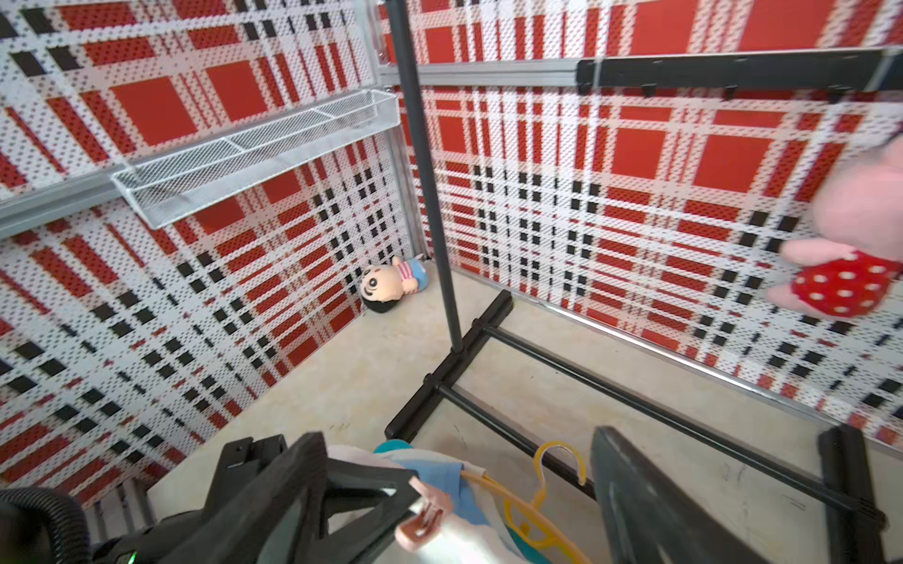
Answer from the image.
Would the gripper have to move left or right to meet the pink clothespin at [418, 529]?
Left.
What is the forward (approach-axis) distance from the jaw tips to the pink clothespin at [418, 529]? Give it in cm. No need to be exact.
3 cm.
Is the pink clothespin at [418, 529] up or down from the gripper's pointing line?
Down.
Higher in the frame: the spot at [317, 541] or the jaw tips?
The jaw tips.
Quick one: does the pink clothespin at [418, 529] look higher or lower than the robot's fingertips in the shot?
Lower.
